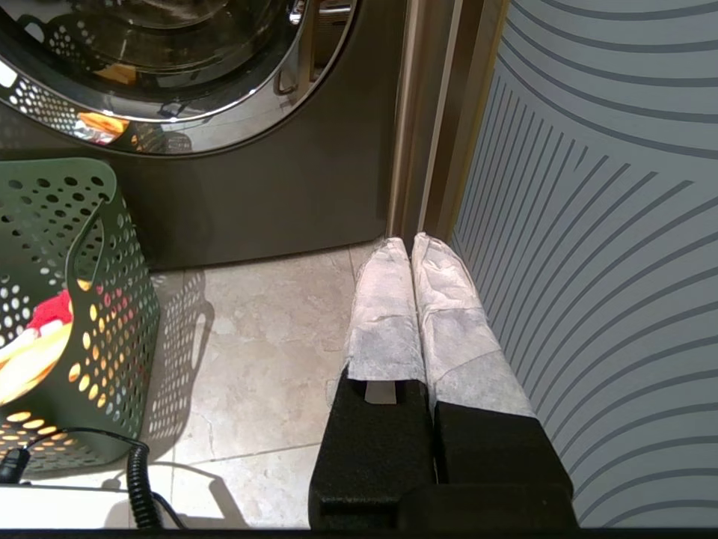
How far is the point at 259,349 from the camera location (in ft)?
2.882

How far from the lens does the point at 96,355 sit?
0.603 m

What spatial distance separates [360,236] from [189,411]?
0.454 m

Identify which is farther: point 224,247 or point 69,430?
point 224,247

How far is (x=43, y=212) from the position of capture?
2.552 feet

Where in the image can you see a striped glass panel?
(637, 225)

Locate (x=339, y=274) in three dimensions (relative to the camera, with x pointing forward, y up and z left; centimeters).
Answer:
(98.5, -0.7, 3.7)

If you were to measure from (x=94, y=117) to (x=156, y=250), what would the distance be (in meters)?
0.296

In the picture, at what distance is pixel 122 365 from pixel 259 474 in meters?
0.260

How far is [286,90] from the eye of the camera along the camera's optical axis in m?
0.697

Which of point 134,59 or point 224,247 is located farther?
point 224,247

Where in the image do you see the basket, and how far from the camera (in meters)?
[2, 299], 0.799 meters

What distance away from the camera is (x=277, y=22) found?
2.089ft

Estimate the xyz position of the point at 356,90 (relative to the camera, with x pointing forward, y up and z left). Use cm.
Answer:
(73.2, 27.3, 0.3)

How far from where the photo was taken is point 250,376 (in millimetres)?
847

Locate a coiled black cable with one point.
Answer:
[137,472]

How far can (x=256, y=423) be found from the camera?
2.603 feet

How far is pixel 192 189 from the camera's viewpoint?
2.663ft

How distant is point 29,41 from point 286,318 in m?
0.560
